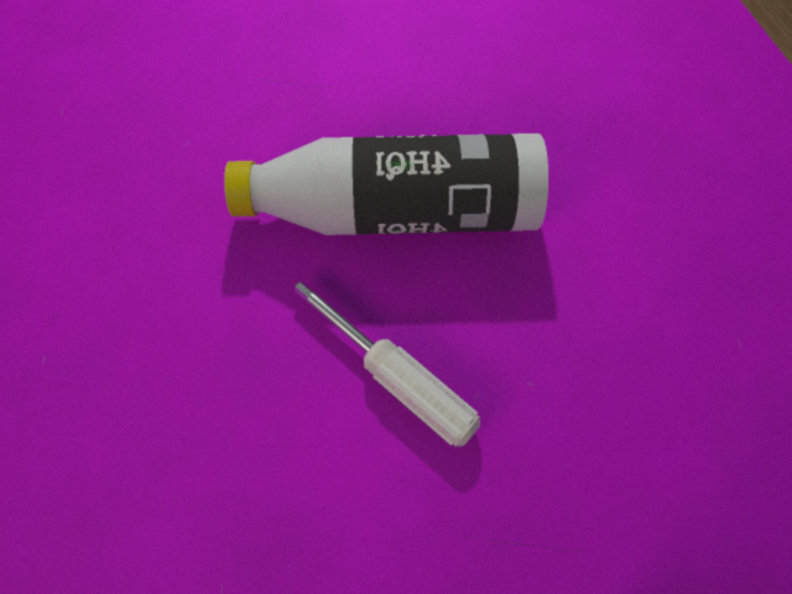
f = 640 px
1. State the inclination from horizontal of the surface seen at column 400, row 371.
~7 degrees.
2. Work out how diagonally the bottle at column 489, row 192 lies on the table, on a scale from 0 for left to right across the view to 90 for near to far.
~2 degrees.
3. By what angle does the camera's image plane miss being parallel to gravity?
~71 degrees.
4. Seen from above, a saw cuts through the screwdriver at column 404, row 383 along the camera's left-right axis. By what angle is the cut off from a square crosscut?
~49 degrees.
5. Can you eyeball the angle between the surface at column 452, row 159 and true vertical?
~89 degrees.
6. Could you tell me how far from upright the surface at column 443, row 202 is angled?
~40 degrees.
